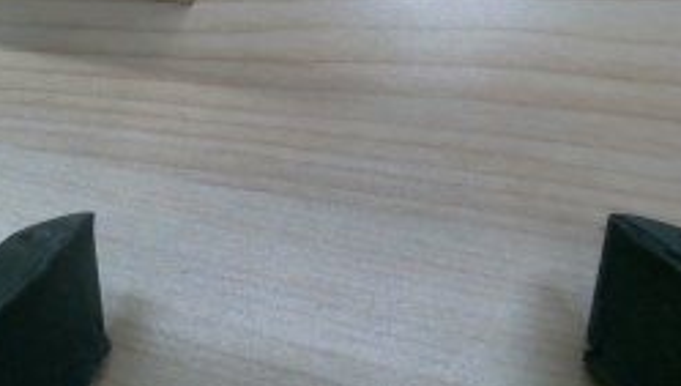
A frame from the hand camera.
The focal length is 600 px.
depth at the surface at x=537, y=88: 132 mm
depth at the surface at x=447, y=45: 136 mm
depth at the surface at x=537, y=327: 105 mm
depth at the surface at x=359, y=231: 112 mm
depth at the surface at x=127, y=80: 126 mm
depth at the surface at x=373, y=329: 103 mm
